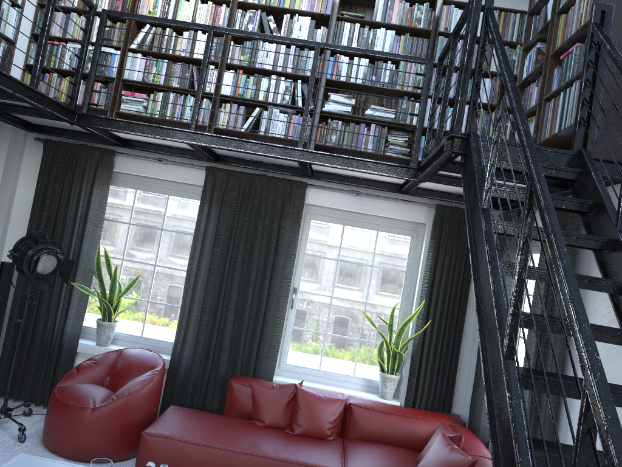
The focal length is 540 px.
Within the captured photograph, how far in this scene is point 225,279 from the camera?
4774 mm

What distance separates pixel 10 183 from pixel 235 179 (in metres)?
2.09

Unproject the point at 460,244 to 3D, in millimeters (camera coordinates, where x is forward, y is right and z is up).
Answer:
(4716, 1307, -282)

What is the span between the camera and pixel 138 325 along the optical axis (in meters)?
5.06

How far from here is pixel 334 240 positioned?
5.03 m

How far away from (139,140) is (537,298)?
3.56 metres

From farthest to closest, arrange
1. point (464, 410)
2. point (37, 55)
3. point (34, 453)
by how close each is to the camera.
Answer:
point (464, 410), point (34, 453), point (37, 55)

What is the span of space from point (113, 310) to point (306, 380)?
1.87m

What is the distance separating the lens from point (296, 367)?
493 cm

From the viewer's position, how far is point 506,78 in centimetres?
223

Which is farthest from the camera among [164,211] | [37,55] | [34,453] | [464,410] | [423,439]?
[164,211]

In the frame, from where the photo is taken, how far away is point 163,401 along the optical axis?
478 cm

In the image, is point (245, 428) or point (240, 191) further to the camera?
point (240, 191)

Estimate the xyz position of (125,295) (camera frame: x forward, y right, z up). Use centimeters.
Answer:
(508, -175, -79)

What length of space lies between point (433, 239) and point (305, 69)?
6.17 ft

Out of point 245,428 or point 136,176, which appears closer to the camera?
point 245,428

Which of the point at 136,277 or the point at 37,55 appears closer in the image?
the point at 37,55

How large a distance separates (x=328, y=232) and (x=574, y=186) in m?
2.59

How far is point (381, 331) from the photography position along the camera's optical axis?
495cm

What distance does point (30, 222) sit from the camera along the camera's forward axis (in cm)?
494

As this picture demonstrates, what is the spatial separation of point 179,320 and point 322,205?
165cm

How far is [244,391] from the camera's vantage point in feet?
14.5

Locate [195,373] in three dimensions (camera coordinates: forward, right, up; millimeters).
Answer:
(4736, -1018, -1417)
